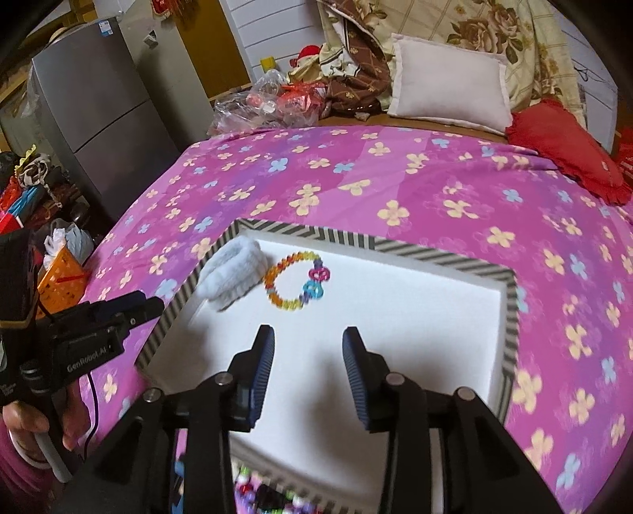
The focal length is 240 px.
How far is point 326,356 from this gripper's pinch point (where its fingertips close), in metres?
0.085

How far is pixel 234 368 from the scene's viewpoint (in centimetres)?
8.5

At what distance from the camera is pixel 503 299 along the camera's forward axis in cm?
17.2

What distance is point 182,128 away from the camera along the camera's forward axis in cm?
132.1

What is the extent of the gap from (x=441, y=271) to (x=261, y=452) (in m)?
0.235

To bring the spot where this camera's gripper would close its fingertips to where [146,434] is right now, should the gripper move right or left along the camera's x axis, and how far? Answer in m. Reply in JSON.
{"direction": "left", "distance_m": 0.048}

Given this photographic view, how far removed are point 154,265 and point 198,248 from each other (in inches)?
4.43

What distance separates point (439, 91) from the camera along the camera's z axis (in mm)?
481

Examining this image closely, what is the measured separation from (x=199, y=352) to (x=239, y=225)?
0.168m

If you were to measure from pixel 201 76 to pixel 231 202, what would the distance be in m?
1.171

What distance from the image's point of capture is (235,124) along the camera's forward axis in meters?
0.683

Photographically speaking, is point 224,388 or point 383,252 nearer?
point 224,388

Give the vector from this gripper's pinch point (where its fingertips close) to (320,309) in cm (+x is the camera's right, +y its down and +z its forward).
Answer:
(1.4, 0.2, 10.4)

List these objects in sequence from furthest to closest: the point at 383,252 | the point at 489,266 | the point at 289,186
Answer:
the point at 289,186, the point at 383,252, the point at 489,266

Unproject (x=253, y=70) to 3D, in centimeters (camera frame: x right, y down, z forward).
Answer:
(-25.0, -97.0, 85.7)

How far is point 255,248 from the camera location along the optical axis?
0.820ft

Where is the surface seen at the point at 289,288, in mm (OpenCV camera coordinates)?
(-17, 19, 257)

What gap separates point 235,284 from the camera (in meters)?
0.246

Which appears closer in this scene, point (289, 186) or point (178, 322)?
point (178, 322)

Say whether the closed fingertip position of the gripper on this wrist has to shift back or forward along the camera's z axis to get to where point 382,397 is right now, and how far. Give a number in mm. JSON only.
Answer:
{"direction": "back", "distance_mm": 57}

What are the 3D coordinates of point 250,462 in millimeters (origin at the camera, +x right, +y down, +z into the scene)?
(-42, 147, 138)

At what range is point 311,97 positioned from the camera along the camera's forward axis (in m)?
0.660

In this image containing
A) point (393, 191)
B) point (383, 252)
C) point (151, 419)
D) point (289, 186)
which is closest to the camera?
point (151, 419)

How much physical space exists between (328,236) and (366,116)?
607mm

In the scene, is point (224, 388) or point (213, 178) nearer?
point (224, 388)

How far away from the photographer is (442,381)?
0.524 ft

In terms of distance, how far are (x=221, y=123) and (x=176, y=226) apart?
49.1cm
